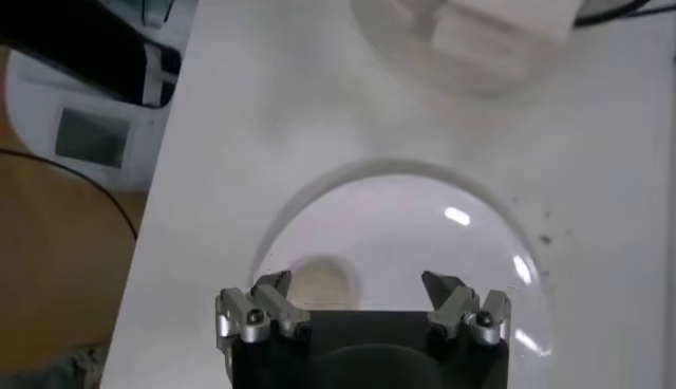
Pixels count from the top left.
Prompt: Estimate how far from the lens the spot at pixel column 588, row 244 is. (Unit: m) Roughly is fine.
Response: 0.40

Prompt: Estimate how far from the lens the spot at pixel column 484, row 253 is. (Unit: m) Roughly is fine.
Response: 0.38

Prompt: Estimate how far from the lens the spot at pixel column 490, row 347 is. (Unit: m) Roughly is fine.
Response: 0.15

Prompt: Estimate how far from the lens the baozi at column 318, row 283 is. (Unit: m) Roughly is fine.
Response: 0.36

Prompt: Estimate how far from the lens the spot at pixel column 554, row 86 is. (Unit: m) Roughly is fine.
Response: 0.42

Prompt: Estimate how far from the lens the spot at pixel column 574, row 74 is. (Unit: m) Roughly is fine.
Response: 0.43

